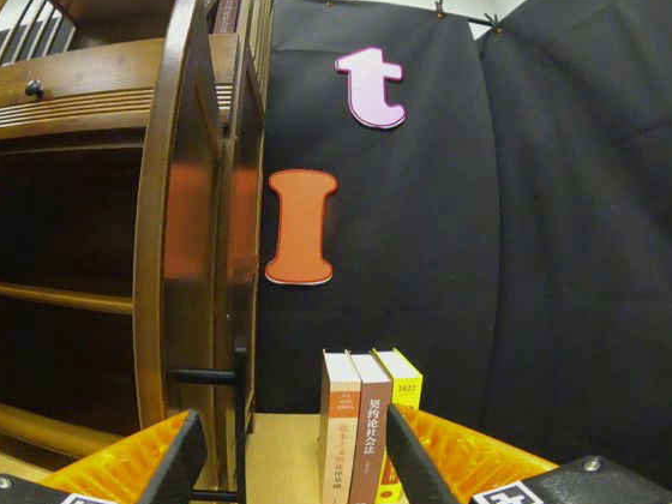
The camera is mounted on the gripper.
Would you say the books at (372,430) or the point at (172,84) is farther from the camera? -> In terms of distance to the camera, between the books at (372,430) and the point at (172,84) the larger belongs to the books at (372,430).
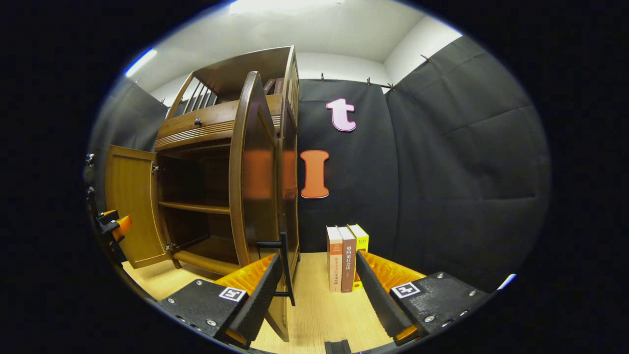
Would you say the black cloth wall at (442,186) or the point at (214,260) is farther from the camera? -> In terms of distance to the camera, between the black cloth wall at (442,186) and the point at (214,260) the larger belongs to the black cloth wall at (442,186).
